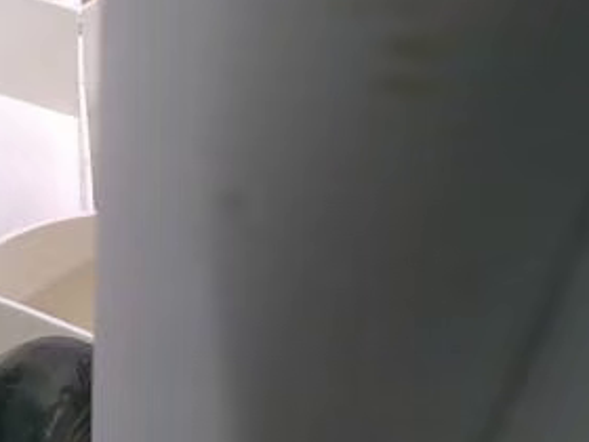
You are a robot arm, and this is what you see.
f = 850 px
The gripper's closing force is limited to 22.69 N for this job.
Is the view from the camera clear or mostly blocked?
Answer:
It is mostly blocked by something close to the camera.
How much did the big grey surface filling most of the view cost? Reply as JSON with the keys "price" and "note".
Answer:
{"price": null, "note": "The photo can't show what it cost."}
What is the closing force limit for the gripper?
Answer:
22.69 N
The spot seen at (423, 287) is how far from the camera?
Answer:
~5.4 centimeters.
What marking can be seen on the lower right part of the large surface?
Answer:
A blurry dark diagonal line
